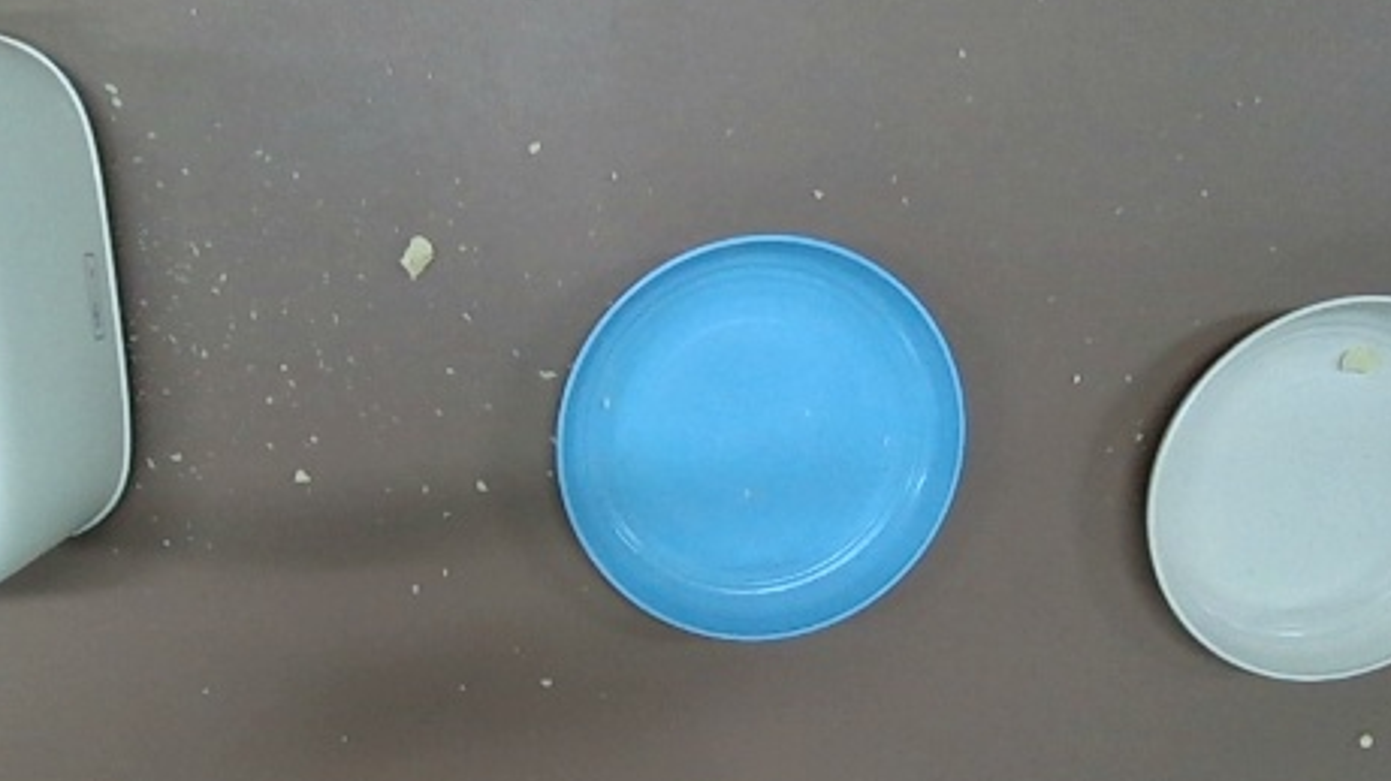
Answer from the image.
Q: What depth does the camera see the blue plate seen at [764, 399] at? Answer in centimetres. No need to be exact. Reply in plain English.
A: Seen from the camera, the blue plate seen at [764, 399] lies at a depth of 58 centimetres.
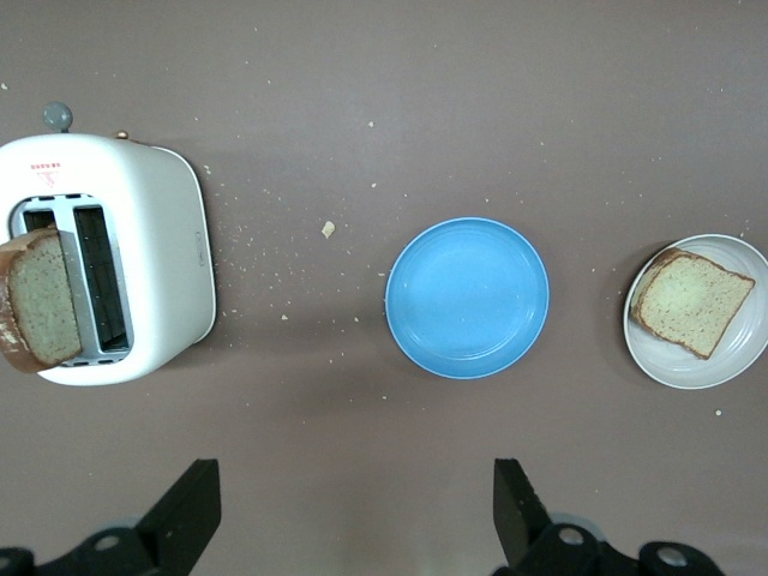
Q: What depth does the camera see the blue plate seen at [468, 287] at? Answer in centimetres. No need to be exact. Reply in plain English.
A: Seen from the camera, the blue plate seen at [468, 287] lies at a depth of 58 centimetres.
